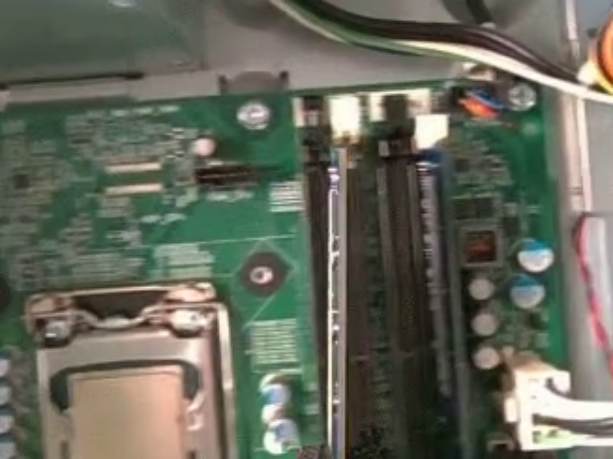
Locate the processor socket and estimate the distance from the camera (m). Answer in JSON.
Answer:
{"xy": [132, 411], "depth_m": 0.199}

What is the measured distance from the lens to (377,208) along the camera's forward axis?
19.7 centimetres

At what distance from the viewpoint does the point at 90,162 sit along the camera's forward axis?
0.663 feet

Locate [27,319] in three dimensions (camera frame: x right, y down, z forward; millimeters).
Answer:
(-75, 24, 200)

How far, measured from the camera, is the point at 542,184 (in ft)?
0.670

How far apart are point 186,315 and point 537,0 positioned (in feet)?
0.438

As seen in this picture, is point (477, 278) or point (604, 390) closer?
point (477, 278)

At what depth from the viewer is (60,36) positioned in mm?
155

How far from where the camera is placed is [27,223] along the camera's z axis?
7.96 inches

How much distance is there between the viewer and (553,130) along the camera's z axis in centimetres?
20.8

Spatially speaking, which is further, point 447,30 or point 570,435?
point 447,30

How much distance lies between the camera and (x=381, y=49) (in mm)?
197

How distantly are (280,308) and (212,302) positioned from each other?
1.8 cm

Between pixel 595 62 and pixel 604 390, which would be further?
pixel 604 390

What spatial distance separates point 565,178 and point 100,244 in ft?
0.432

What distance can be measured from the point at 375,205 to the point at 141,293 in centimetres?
6.7

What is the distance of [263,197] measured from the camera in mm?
203

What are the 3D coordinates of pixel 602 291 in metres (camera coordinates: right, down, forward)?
(0.086, 0.018, 0.217)
